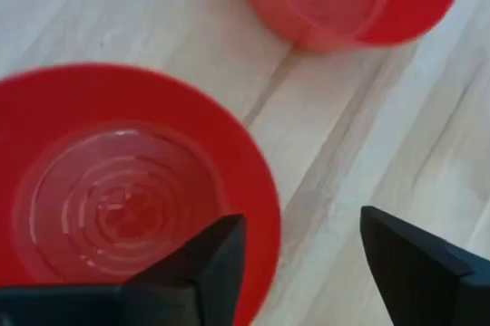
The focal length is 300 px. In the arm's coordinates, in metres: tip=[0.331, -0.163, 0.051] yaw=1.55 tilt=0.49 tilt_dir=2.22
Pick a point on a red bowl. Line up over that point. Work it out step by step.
Red bowl: pixel (117, 189)
Going straight down, the gripper lands at: (254, 196)
Offset right in the image ≈ -0.067 m
Offset up in the image ≈ 0.008 m
Image right, in the arm's axes = (cos(yaw), sin(yaw)) = (cos(1.55), sin(1.55)) = (0.021, 1.000)
Image up, in the arm's axes = (-sin(yaw), cos(yaw)) = (-1.000, 0.021)
Move = offset right × image right + offset up × image up = -0.067 × (0.021, 1.000) + 0.008 × (-1.000, 0.021) = (-0.009, -0.067) m
Target = tip + move = (0.331, -0.163) + (-0.009, -0.067) = (0.322, -0.230) m
Distance to move = √((-0.009)² + (-0.067)²) = 0.068 m
Lined up before the move (within 0.02 m)? 0.068 ≥ 0.02, so no
